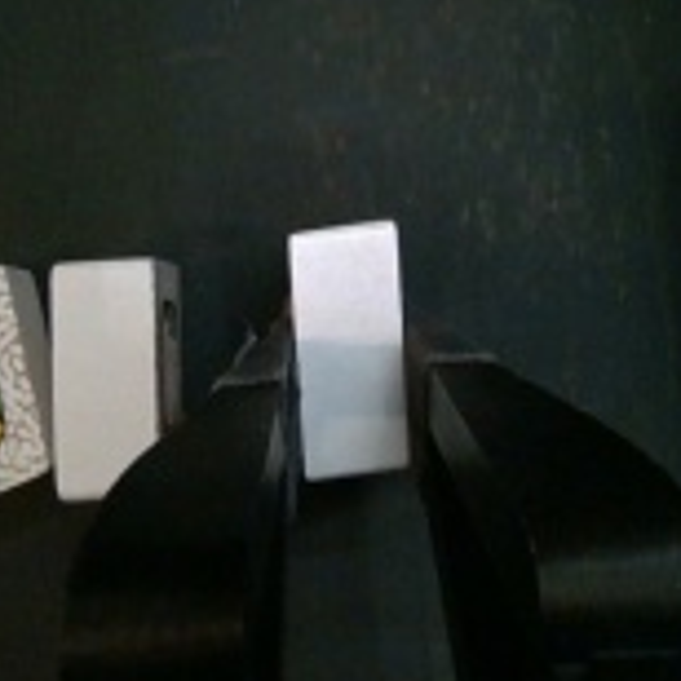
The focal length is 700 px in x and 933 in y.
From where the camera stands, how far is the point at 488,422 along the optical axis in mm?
98

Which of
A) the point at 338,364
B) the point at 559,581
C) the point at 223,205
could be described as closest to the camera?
the point at 559,581

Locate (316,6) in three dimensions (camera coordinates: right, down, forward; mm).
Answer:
(-6, -66, 179)

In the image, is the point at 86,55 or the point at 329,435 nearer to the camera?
the point at 329,435

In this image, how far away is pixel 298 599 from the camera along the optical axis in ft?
0.601

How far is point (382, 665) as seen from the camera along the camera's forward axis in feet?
0.608

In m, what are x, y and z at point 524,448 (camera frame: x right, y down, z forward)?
(0.024, 0.010, 0.092)

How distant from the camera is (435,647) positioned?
0.186 metres

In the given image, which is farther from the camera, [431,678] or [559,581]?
[431,678]

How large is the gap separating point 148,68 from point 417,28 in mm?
71

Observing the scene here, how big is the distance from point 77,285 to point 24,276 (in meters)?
0.035

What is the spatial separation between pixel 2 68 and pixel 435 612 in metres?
0.155

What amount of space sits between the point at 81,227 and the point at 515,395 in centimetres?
12.0

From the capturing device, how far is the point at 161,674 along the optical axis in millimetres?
72

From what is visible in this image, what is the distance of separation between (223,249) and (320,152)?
0.104ft

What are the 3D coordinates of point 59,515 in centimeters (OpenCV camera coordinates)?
(-7.2, 3.3, 17.7)

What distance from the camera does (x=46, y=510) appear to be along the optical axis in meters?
0.177

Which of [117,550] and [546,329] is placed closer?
[117,550]

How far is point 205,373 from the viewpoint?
0.589 feet

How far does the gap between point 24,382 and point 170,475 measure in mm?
85

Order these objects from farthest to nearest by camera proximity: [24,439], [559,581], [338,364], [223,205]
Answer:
[223,205] > [24,439] > [338,364] > [559,581]

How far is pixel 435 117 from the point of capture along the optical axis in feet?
0.598

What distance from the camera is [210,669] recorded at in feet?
0.235
